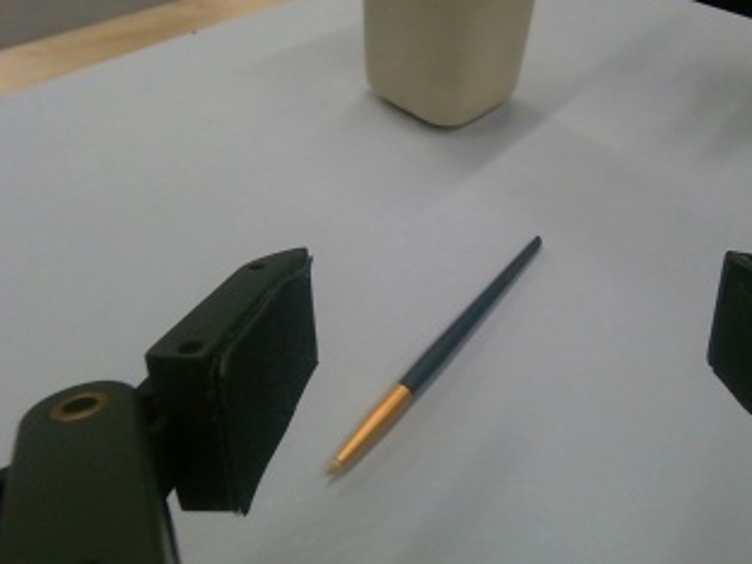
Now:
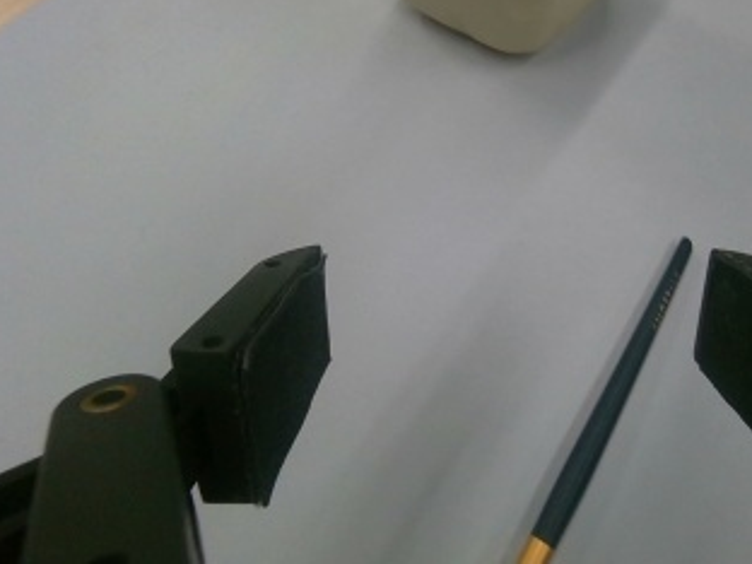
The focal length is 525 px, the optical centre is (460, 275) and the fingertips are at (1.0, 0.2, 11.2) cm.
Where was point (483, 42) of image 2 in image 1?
[421, 117]
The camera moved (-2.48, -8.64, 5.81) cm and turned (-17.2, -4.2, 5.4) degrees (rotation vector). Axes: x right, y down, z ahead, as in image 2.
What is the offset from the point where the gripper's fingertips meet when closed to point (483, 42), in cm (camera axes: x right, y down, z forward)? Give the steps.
Match in image 1: (421, 117)
Lens distortion: small
With the camera's turn undone = (421, 117) rotated by (17.2, 4.2, -5.4) degrees = (432, -74)
Disparity in y = -74 − 42 = -116 px
Pixels from centre = -74 − 275 = -349 px
Depth = (focal length × move down − pixels from centre × move ahead) ÷ disparity = (525 × (-8.64) − (-349) × 5.81) ÷ (-116) = (-4536 − (-2027.69)) ÷ (-116) = -2508.31 ÷ (-116) = 21.6 cm
Right of the camera = (x − centre x) × depth ÷ focal length = (483 − 460) × 21.6 ÷ 525 = 0.9 cm
Down from the camera = (y − centre y) × depth ÷ focal length = (42 − 275) × 21.6 ÷ 525 = -9.6 cm
From the fingertips = (right, down, depth) − fingertips = (0.9, -9.6, 21.6) − (1.0, 0.2, 11.2) = (-0.1, -9.8, 10.4) cm
Is that point where the fingertips would close? no
